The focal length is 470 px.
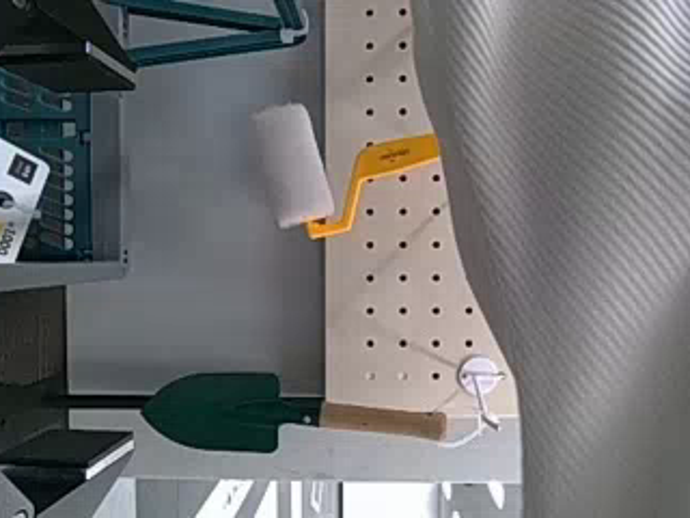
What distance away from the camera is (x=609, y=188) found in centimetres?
8.6

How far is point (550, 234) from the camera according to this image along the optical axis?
0.305 feet

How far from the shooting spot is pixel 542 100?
0.096m

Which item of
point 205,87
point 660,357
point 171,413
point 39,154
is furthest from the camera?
point 205,87

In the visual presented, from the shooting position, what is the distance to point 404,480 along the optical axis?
1.445 feet

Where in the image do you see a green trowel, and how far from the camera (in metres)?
[227, 406], 0.370 metres

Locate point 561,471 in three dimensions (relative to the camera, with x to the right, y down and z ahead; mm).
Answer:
(42, 41, 88)

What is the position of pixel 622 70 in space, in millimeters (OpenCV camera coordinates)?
(53, -36, 87)

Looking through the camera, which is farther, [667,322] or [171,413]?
[171,413]

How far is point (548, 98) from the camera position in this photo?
0.095 meters

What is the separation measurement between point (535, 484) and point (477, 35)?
9.6 centimetres

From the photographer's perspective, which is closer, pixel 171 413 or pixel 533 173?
pixel 533 173

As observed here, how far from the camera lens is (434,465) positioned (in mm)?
438

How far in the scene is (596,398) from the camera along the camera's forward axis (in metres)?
0.086

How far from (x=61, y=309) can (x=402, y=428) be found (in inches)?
13.93

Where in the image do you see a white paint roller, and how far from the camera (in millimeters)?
(294,169), 320 millimeters

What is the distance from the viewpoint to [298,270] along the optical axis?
0.447 metres

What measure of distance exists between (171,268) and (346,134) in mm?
212

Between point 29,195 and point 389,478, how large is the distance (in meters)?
0.375
